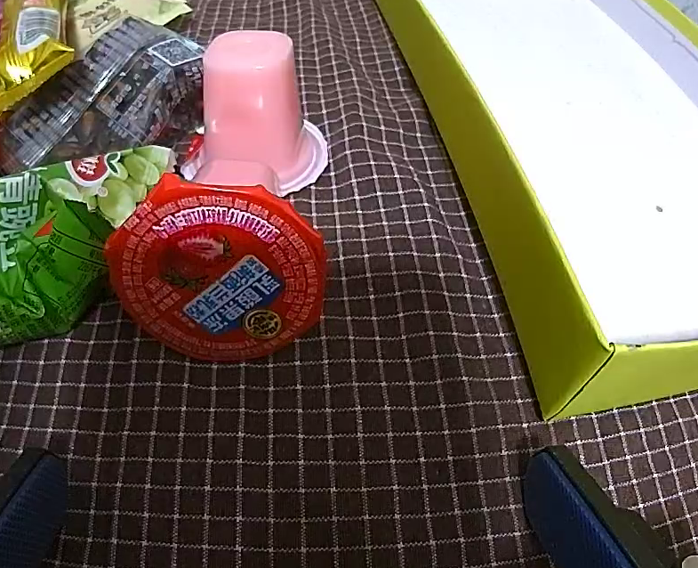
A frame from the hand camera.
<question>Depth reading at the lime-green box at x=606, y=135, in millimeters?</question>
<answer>About 193 mm from the camera.</answer>
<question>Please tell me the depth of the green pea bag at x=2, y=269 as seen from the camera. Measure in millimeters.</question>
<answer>Around 109 mm.</answer>
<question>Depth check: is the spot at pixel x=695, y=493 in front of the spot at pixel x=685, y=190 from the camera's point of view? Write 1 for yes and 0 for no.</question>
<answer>1</answer>
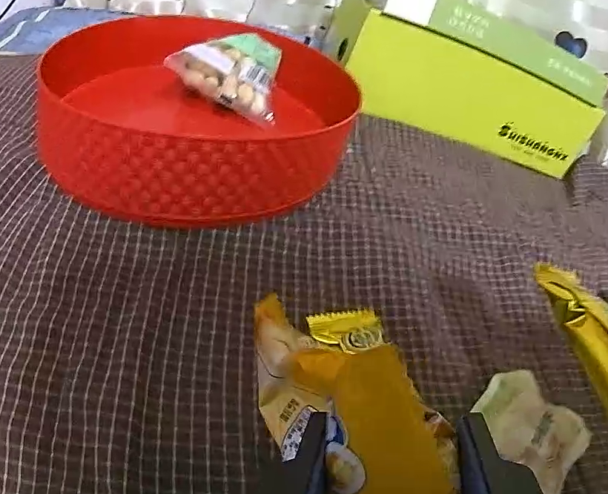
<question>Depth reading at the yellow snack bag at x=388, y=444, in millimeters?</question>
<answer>About 99 mm from the camera.</answer>
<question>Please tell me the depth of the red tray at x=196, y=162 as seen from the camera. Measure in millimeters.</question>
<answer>Around 206 mm.</answer>
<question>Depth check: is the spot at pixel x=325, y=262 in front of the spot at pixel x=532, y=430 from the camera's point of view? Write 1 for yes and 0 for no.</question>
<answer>0</answer>
